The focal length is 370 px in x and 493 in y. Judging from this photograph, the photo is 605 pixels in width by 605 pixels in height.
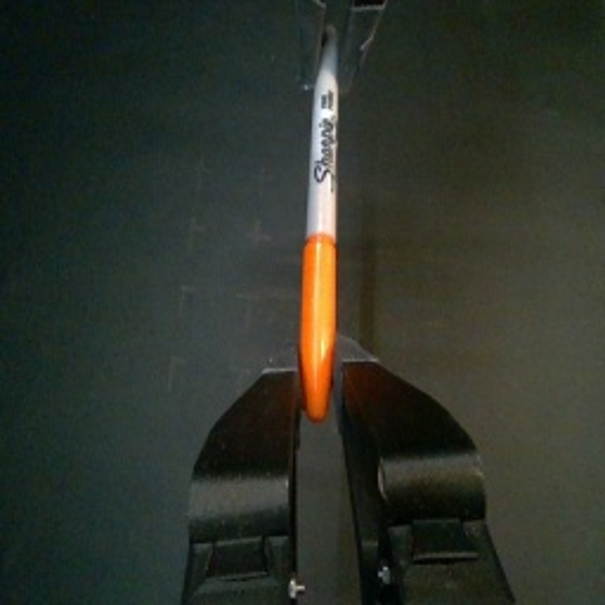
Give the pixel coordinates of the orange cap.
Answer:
(315, 320)

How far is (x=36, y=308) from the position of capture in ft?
0.907

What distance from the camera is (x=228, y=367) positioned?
264 millimetres

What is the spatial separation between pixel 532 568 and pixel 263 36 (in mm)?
366

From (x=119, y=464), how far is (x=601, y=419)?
33.1cm

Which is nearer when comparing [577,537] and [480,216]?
[577,537]

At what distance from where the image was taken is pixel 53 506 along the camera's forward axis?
246mm

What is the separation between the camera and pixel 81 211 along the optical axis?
0.293 metres

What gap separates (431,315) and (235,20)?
0.850 feet

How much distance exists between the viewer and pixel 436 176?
0.293 metres

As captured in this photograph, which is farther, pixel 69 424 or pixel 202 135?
pixel 202 135

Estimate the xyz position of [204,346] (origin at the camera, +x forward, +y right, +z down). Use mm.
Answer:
(268, -70, 21)

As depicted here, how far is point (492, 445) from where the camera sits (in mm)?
249

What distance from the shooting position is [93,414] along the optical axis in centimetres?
25.9

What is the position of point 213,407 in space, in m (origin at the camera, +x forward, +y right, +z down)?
(0.258, -0.061, 0.053)

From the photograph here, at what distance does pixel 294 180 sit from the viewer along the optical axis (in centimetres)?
29.5

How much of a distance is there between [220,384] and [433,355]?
15.2 cm
